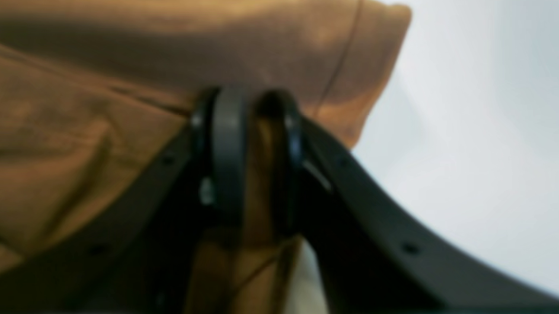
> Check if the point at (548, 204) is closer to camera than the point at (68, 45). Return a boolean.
false
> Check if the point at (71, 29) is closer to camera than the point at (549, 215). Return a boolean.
true
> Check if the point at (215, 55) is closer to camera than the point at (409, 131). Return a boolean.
true
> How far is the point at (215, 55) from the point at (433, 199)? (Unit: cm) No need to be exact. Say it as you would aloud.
ten centimetres
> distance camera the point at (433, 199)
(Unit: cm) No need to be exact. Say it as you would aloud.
thirteen centimetres
